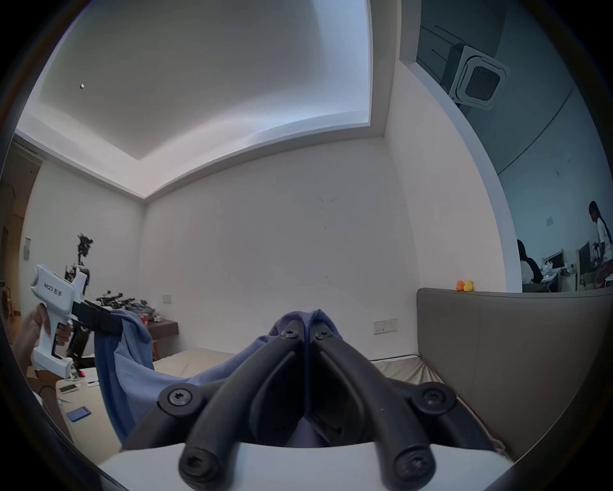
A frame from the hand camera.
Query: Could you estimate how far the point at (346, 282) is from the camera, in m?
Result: 1.267
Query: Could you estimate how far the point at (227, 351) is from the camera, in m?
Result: 1.306
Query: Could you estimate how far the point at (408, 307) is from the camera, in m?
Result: 1.123
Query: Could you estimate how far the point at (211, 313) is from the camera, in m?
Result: 1.424
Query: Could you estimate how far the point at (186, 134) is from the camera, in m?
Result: 1.323
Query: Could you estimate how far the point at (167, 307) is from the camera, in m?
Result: 1.547
